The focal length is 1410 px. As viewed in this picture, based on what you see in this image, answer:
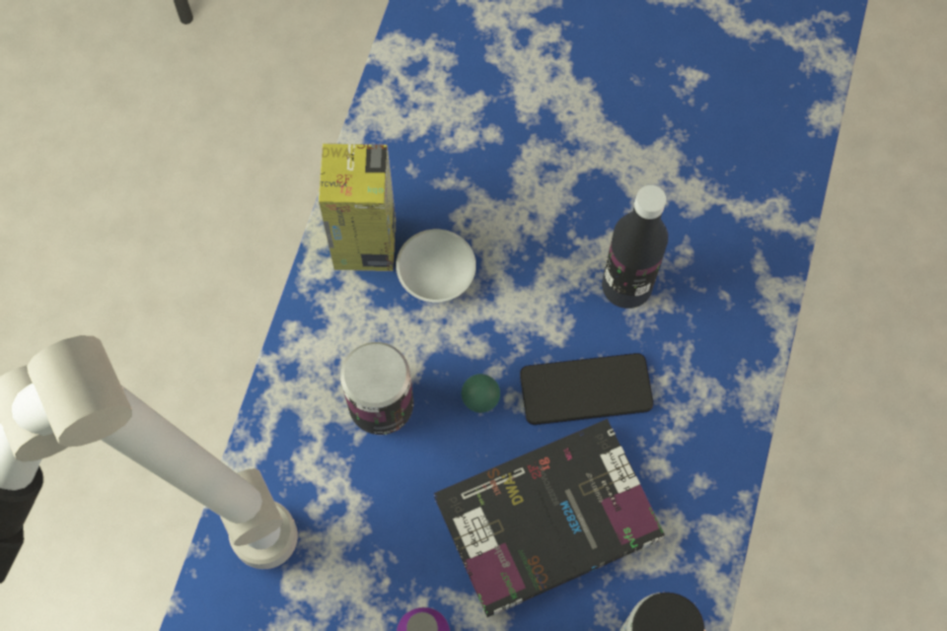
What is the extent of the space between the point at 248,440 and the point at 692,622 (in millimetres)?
534

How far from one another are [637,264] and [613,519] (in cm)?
27.7

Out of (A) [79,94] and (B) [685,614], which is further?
(A) [79,94]

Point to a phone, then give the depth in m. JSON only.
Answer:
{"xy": [586, 388], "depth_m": 1.592}

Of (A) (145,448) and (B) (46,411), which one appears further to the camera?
(A) (145,448)

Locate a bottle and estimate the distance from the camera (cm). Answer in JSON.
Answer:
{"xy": [636, 250], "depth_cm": 149.6}

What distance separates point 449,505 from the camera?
1.53 m

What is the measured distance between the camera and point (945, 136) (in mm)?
2740

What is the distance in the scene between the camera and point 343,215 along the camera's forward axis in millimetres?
1511

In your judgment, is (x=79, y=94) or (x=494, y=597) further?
(x=79, y=94)

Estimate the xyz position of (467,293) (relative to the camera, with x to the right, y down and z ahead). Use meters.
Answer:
(-0.007, -0.026, 1.643)

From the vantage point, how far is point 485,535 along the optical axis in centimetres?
151.9

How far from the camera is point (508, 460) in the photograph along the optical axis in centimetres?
154.9

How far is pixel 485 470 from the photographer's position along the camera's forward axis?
1545mm

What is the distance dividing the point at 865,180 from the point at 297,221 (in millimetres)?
1092

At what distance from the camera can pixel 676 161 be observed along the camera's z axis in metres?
1.71

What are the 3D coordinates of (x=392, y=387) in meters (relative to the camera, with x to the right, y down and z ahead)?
(-0.086, 0.077, 1.484)

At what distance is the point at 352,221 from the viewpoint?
5.001 feet

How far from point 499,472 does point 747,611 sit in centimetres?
102.4
